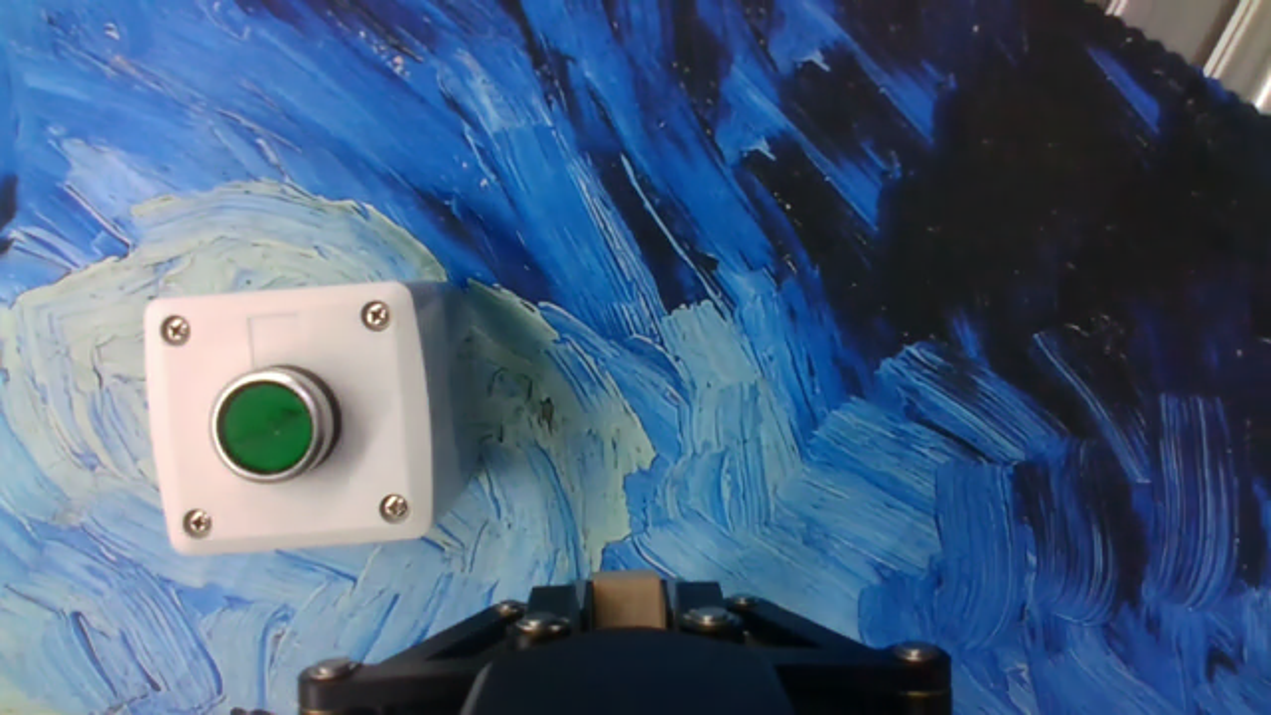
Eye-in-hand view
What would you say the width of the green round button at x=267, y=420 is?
2.3 cm.
